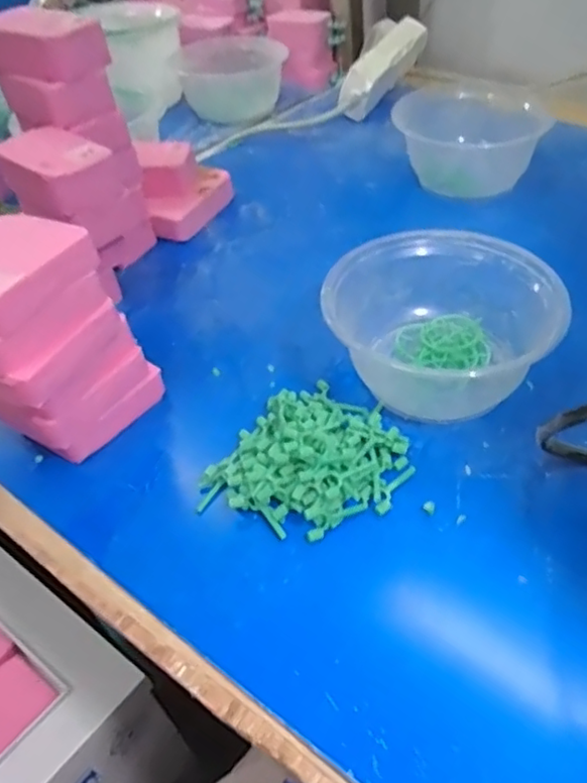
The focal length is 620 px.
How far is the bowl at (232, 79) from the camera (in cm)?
72.3
